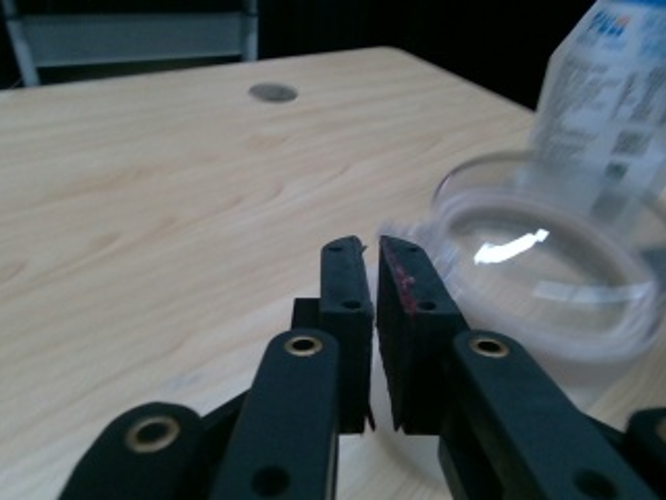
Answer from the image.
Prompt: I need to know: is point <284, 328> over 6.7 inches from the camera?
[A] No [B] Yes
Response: [B] Yes

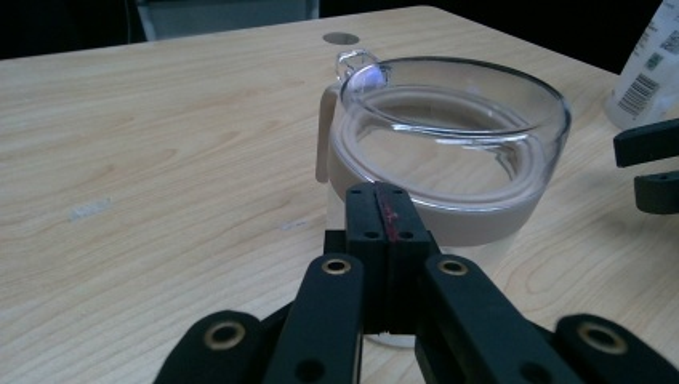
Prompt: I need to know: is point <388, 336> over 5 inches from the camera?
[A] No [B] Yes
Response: [B] Yes

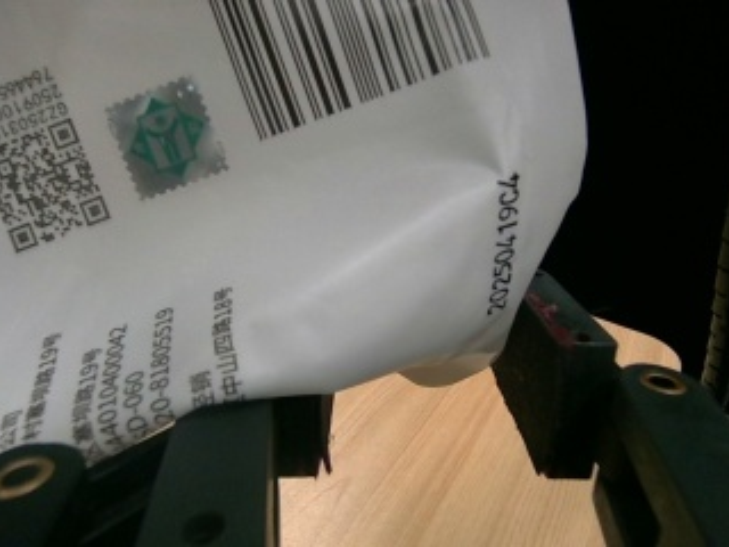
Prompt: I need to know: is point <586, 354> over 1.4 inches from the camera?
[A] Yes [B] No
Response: [A] Yes

